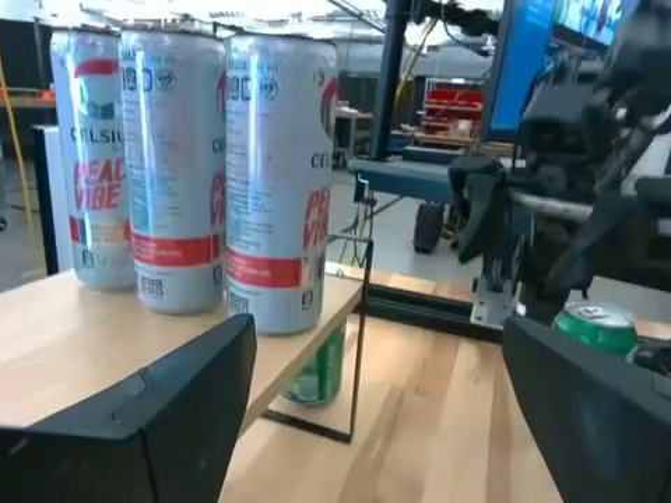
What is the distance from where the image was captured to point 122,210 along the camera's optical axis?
0.276m

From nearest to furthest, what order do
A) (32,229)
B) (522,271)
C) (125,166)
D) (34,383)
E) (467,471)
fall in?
(34,383), (125,166), (467,471), (522,271), (32,229)

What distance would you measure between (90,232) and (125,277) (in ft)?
0.113

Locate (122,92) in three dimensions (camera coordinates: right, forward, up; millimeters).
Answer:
(-113, 240, 84)

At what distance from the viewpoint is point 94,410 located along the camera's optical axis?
0.062m

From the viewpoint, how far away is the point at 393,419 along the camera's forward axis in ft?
1.370

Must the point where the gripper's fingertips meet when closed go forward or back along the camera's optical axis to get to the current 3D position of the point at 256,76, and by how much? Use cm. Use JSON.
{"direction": "forward", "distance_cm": 10.6}

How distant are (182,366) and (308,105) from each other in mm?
174

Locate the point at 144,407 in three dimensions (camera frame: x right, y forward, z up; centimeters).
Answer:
(-2.7, 6.3, -2.2)

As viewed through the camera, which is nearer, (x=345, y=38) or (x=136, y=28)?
(x=136, y=28)

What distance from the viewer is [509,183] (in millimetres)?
378

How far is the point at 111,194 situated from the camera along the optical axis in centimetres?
27.3

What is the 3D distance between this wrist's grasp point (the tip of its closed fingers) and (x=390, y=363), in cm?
41.8

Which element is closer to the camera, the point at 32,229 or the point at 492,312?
the point at 492,312

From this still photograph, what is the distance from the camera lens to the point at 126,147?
249 millimetres

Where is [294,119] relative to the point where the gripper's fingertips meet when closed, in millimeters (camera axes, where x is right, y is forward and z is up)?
(-31, 114, 85)

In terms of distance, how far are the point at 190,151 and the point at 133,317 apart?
0.338ft

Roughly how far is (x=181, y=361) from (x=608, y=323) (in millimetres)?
371

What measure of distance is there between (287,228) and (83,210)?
0.444 feet

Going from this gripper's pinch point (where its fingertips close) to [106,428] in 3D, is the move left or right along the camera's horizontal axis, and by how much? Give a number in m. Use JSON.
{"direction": "left", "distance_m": 0.040}

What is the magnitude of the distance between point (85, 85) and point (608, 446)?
28.8 cm

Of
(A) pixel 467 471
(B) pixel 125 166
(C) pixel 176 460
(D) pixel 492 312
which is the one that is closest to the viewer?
(C) pixel 176 460

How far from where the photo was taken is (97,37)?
0.824 ft

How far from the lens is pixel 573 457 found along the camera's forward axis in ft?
0.260

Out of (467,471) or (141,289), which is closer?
(141,289)

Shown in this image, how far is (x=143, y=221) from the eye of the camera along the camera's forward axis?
0.254 meters

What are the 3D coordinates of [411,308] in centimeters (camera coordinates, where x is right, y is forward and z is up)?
(10.4, 61.6, -7.7)
